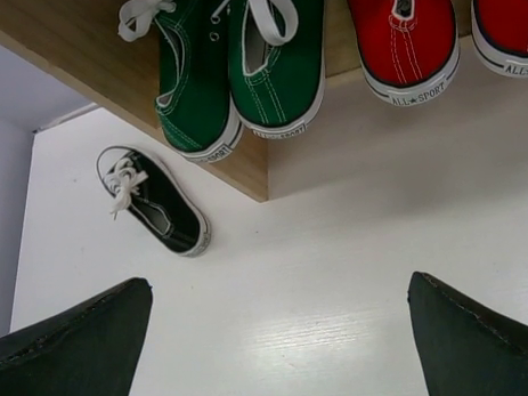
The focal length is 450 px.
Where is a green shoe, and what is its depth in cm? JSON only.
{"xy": [275, 47], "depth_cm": 28.2}
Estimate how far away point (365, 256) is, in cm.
51.7
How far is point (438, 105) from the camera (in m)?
0.53
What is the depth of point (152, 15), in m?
0.33
